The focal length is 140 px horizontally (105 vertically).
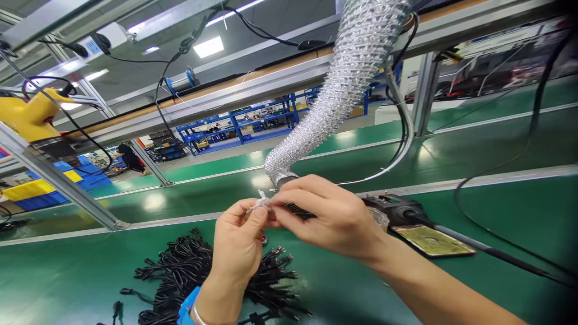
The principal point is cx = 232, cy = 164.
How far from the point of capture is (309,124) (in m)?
0.324

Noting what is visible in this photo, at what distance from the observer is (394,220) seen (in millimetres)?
322

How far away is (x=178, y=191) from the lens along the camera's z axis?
105.6 cm

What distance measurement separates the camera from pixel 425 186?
42.9cm

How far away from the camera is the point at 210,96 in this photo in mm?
344

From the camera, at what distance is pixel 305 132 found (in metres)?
0.337

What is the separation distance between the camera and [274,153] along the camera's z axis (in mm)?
425

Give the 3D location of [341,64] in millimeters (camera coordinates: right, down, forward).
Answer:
(187, -227, 246)

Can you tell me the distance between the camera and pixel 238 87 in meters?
0.333

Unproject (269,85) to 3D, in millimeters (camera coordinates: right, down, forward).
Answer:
(84, -242, 332)

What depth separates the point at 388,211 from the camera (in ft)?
1.063

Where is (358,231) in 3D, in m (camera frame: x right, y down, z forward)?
(0.105, 0.073, 0.120)
